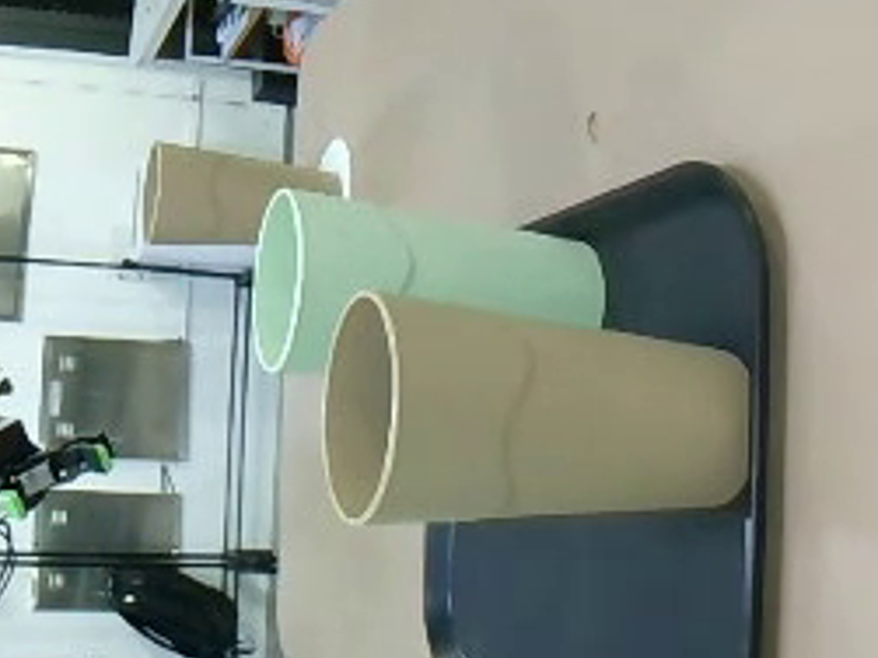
Query: Is the tan cup @ x=459, y=411 less wide than 2 inches? Answer yes or no.
Result: No
Query: With respect to the picture, does the tan cup @ x=459, y=411 head down or up to reach the tray @ x=606, y=631?
Result: Down
Query: Which way does the mint cup @ x=327, y=253 have to go in the picture to reach the tray @ x=606, y=631? Up or down?
Result: Down
Query: Compared with the tan cup @ x=459, y=411, which side is the tray @ x=606, y=631 on in the image, left or right?
Result: Right
